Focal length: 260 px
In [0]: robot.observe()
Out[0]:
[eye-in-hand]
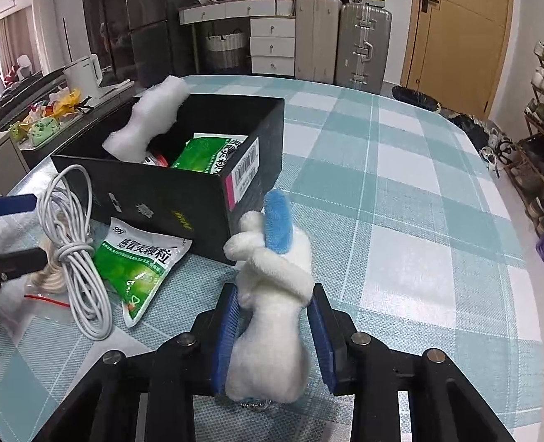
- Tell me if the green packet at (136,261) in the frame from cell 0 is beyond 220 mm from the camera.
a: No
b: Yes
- a
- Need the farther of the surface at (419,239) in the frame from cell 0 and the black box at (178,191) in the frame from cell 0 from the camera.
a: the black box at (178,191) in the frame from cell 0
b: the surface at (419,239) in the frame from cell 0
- b
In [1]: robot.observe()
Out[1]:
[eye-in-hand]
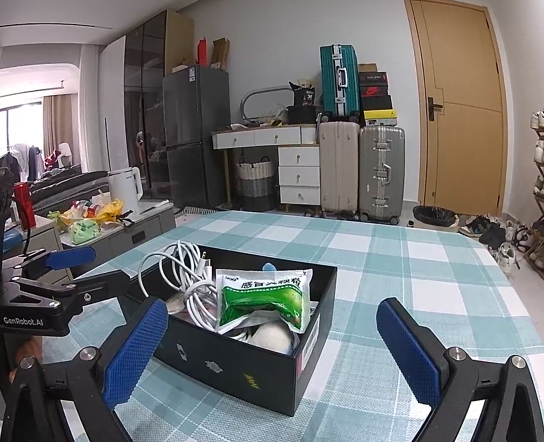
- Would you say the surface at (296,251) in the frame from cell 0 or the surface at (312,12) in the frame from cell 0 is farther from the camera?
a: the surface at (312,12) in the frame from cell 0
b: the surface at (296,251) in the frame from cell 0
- a
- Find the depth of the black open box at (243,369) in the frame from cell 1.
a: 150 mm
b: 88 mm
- a
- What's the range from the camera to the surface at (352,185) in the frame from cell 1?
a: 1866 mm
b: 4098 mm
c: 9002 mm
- a
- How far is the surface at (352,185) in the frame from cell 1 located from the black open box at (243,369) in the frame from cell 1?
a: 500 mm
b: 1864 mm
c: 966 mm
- b
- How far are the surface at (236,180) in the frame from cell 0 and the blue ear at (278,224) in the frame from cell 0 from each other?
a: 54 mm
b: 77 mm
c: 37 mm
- c
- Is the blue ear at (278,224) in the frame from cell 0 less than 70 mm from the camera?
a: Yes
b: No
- b
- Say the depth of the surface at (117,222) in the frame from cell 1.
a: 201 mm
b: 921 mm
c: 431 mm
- b
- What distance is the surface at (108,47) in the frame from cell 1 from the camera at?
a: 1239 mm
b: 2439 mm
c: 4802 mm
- b
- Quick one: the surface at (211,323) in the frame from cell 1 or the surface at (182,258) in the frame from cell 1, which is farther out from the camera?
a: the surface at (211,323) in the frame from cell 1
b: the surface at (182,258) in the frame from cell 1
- b
